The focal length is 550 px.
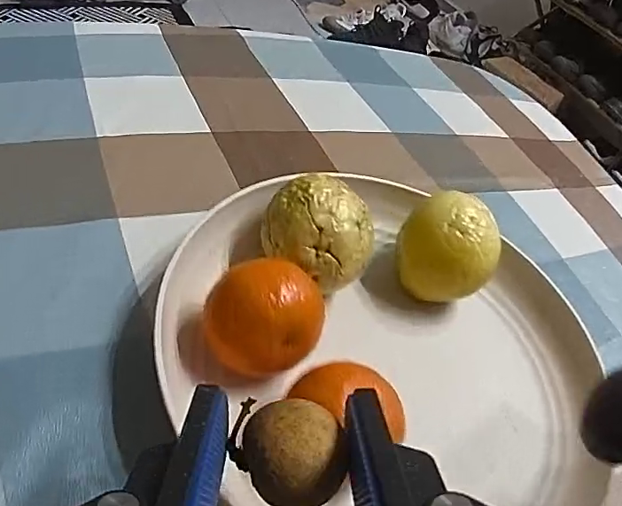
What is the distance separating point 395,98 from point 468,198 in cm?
19.8

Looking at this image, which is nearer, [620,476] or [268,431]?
[268,431]

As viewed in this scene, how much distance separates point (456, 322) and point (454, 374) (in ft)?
0.10

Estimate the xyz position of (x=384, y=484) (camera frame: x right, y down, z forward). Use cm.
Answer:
(1.3, 4.1, 8.9)

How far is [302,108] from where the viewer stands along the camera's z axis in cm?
35.4

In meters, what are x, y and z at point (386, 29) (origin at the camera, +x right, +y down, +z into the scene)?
(0.245, -0.708, 1.621)

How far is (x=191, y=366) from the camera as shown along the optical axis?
0.18 metres

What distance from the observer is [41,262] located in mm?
204

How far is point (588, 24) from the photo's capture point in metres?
1.43

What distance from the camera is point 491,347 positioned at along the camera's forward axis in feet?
0.81

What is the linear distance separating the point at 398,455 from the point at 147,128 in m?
0.24

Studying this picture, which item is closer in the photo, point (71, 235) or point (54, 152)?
point (71, 235)

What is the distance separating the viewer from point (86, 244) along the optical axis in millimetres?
219

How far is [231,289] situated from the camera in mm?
176

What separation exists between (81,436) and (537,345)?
0.686 ft

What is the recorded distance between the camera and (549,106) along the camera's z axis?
1440mm

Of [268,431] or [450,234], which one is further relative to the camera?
[450,234]

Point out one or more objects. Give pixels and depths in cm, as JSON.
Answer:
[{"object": "small brown fruit", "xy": [293, 455], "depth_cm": 11.1}, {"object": "cream plate", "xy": [522, 416], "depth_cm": 22.3}]
